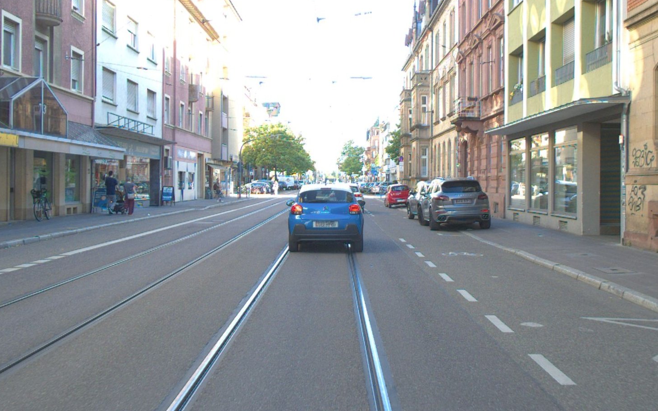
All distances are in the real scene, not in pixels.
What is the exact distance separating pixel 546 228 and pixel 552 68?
491 centimetres

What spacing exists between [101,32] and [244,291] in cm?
2670

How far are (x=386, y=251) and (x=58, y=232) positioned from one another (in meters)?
10.8

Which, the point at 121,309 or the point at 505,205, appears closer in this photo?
the point at 121,309

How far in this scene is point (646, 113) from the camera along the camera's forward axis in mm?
16381

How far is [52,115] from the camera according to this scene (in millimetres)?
25984

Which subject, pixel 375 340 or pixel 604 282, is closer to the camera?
pixel 375 340

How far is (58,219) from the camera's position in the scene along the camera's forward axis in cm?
2768

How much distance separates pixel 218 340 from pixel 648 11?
13.1 metres

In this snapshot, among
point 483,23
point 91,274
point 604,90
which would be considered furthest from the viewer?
point 483,23

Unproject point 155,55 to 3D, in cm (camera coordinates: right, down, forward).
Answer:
(-1049, -870, 4418)

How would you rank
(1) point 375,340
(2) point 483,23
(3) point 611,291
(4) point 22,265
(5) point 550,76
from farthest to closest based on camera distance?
(2) point 483,23, (5) point 550,76, (4) point 22,265, (3) point 611,291, (1) point 375,340

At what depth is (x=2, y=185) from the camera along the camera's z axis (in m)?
24.7

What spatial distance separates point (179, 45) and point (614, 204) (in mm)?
36479

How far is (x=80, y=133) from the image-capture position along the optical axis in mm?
28924

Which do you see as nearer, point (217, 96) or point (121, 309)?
point (121, 309)

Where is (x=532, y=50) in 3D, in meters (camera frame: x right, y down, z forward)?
(7.37, -5.35, 26.03)

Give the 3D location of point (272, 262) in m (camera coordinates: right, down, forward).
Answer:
(-1.08, 1.04, 14.12)

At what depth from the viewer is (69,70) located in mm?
29851

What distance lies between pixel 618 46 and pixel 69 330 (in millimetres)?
14573

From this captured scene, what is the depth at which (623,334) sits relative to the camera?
7.59 m

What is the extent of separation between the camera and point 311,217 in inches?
616

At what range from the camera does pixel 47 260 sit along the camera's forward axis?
1469 centimetres
